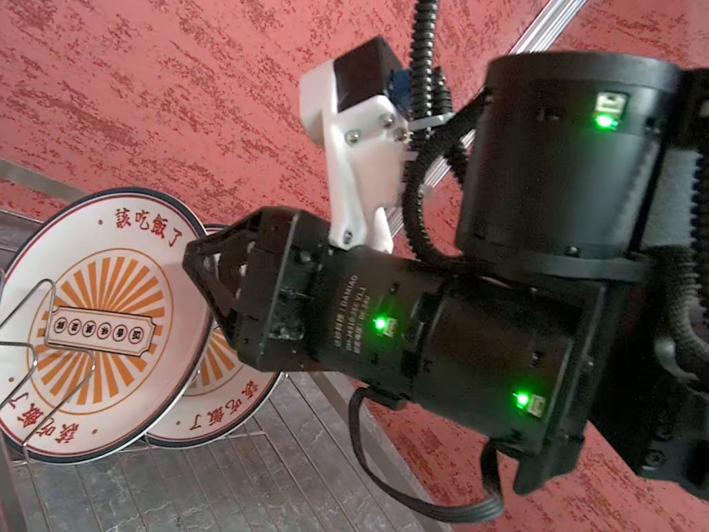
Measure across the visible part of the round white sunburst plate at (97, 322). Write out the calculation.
Real span ≈ 17.7 cm
Edge pixels: (84, 199), (106, 453)
Apparent span = √((106 - 84)² + (453 - 199)²) = 255 px
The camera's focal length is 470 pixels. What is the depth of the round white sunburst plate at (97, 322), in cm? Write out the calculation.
Distance = focal length · real span / apparent span = 470 · 17.7 / 255 = 32.6 cm
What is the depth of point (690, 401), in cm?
13.9
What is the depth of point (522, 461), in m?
0.159
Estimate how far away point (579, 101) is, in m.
0.123
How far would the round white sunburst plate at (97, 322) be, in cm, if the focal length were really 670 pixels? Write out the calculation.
Distance = focal length · real span / apparent span = 670 · 17.7 / 255 = 46.5 cm
